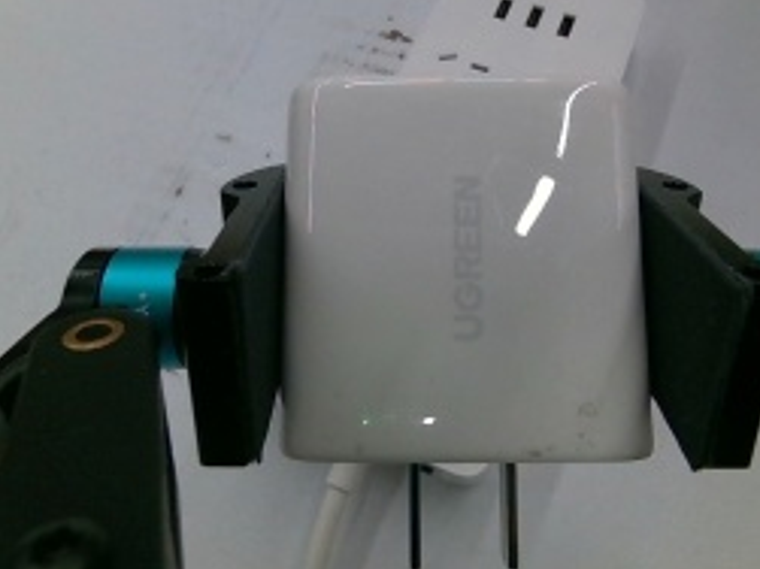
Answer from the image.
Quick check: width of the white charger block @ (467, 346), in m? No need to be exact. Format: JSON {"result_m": 0.04}
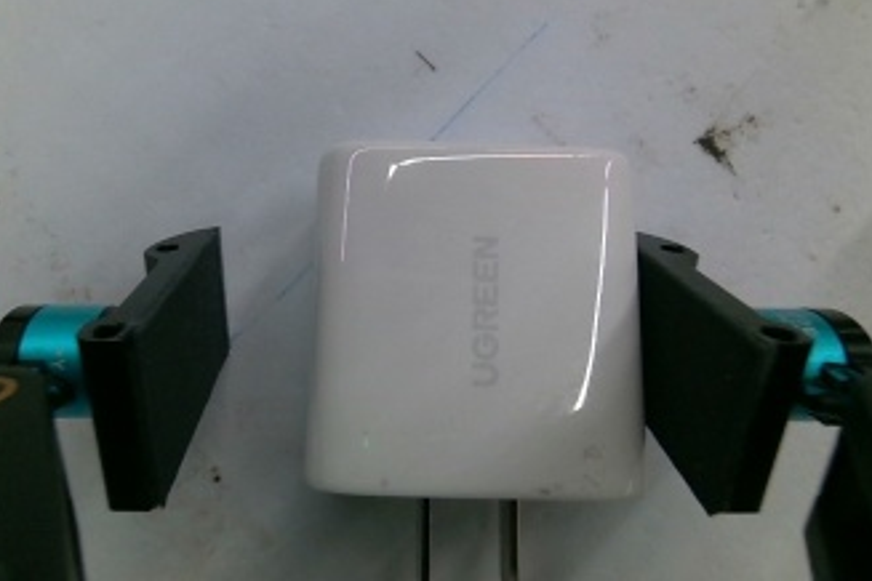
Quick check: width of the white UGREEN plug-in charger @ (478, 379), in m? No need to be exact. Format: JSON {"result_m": 0.04}
